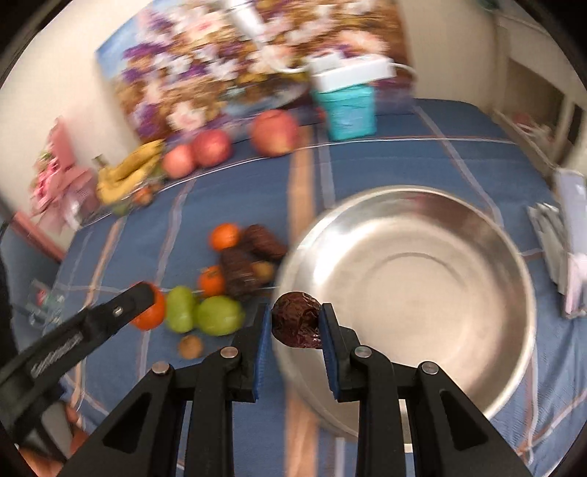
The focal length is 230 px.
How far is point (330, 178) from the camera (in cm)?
26.5
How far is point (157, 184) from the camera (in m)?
0.38
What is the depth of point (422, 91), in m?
0.33
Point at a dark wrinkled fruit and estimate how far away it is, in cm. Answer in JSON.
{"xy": [294, 313], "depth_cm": 11.9}
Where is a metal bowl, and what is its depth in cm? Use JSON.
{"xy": [412, 269], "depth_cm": 18.9}
